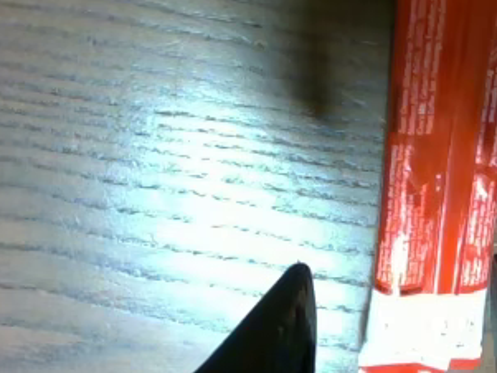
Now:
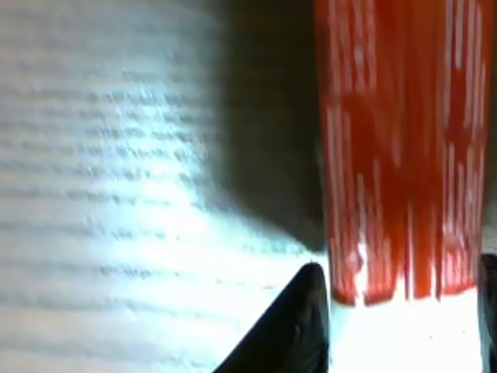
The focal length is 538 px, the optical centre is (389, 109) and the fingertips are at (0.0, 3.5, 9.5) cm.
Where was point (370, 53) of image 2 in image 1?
[429, 109]
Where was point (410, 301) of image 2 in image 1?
[434, 294]
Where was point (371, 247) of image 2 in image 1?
[411, 248]
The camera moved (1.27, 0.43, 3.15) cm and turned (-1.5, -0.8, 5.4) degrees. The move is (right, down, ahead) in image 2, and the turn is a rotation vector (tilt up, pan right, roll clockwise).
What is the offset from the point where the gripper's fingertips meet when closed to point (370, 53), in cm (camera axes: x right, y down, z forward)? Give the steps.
Match in image 1: (429, 109)
Lens distortion: small
With the camera's turn undone = (429, 109) rotated by (1.5, 0.8, -5.4) degrees = (436, 91)
Shift in x = 436 - 370 = 66 px
Pixels from centre = 436 - 389 = 47 px
Depth = (focal length * move right - pixels from centre * move ahead) / shift = (538 * 1.27 - 47 * 3.15) / 66 = (683.26 - 148.05) / 66 = 535.21 / 66 = 8.1 cm
Right of the camera = (x - centre x) * depth / focal length = (370 - 389) * 8.1 / 538 = -0.3 cm
Down from the camera = (y - centre y) * depth / focal length = (53 - 109) * 8.1 / 538 = -0.8 cm
From the fingertips = (right, down, depth) - fingertips = (-0.3, -0.8, 8.1) - (0.0, 3.5, 9.5) = (-0.3, -4.3, -1.4) cm
If I closed now, would that point be between the fingertips? no
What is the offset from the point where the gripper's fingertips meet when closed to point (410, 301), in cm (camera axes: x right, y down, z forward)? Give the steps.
Match in image 1: (434, 294)
Lens distortion: small
With the camera's turn undone = (434, 294) rotated by (1.5, 0.8, -5.4) degrees = (458, 273)
Shift in x = 458 - 410 = 48 px
Pixels from centre = 458 - 389 = 69 px
Depth = (focal length * move right - pixels from centre * move ahead) / shift = (538 * 1.27 - 69 * 3.15) / 48 = (683.26 - 217.35) / 48 = 465.91 / 48 = 9.7 cm
Right of the camera = (x - centre x) * depth / focal length = (410 - 389) * 9.7 / 538 = 0.4 cm
Down from the camera = (y - centre y) * depth / focal length = (301 - 109) * 9.7 / 538 = 3.5 cm
From the fingertips = (right, down, depth) - fingertips = (0.4, 3.5, 9.7) - (0.0, 3.5, 9.5) = (0.4, 0.0, 0.2) cm
If I closed now, would that point be between the fingertips? yes
